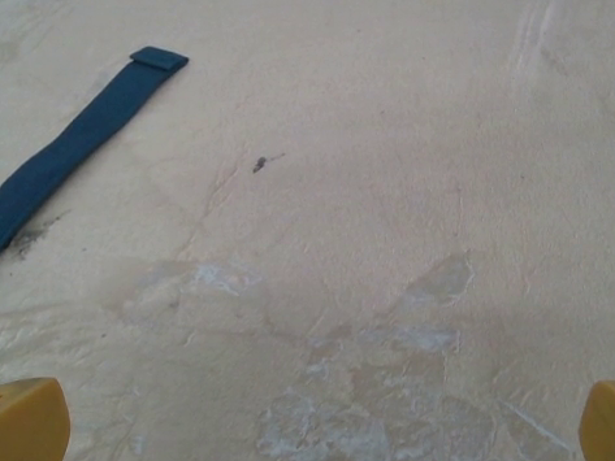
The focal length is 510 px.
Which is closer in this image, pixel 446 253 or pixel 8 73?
pixel 446 253

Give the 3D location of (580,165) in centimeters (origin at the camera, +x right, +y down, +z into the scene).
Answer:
(11.1, -2.6, 20.5)

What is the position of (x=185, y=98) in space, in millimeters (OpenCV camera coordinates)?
(-58, -63, 242)

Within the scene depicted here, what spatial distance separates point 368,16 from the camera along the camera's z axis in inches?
10.91

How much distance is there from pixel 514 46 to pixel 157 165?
185mm

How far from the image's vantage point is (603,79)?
0.774ft

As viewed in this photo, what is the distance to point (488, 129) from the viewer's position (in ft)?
0.721

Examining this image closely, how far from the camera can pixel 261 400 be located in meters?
0.155

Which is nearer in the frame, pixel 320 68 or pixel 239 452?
pixel 239 452

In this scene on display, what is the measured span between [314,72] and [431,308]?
0.447 feet

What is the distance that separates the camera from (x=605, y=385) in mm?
86

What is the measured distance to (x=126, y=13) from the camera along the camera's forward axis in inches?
11.43

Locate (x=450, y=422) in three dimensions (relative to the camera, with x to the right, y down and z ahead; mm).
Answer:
(41, 56, 148)

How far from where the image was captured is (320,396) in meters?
0.154

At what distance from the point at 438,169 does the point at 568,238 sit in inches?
2.18

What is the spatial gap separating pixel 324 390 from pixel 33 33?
0.839 ft

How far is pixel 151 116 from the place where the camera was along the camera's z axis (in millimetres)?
235

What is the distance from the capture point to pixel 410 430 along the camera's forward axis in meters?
0.147

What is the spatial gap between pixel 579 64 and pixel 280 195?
164mm

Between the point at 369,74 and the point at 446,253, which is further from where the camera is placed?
the point at 369,74

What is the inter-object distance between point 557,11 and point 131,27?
9.19 inches
